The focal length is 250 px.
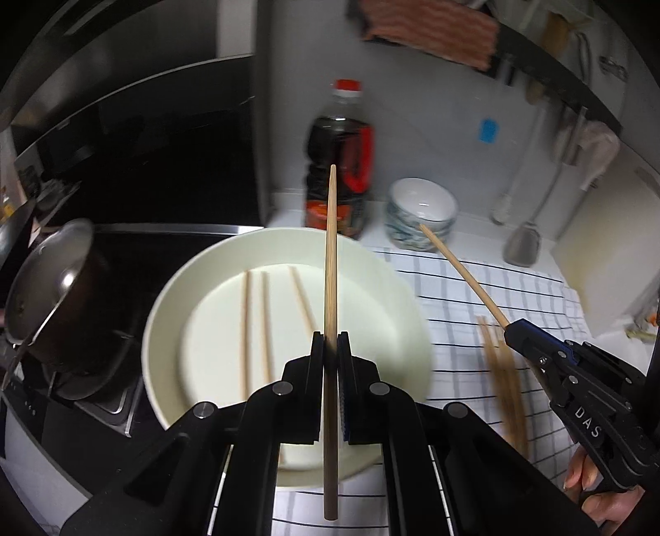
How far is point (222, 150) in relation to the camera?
318mm

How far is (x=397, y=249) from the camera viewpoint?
414 millimetres

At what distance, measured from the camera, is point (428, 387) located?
0.646 feet

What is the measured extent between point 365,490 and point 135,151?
0.590 meters

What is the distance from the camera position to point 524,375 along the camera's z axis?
0.926ft

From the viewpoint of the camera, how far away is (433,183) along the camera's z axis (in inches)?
15.87

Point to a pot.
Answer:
(50,289)

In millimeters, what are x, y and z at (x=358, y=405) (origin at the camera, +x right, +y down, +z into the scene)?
(9, 42, 75)

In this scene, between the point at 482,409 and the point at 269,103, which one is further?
the point at 269,103

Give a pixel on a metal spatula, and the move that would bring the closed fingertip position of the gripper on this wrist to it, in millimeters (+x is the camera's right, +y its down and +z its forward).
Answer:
(524, 243), offset (383, -98, 259)

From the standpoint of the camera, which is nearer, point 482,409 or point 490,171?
point 482,409

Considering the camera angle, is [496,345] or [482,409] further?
[496,345]

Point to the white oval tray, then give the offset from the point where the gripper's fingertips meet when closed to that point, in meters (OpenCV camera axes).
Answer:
[173, 305], offset (-0.180, 0.000, 0.121)

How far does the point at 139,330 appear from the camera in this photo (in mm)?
240

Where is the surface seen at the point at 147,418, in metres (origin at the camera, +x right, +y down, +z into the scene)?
(-0.220, 0.172, 0.209)

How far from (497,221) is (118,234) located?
0.841m

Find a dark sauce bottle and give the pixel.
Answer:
(340,173)

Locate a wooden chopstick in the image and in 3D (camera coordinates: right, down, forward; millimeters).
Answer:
[330,256], at (0, -12, 156)

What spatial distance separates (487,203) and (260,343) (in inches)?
19.62

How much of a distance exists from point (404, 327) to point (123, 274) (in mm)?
407

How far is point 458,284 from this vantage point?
1.242ft

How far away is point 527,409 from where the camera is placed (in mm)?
247
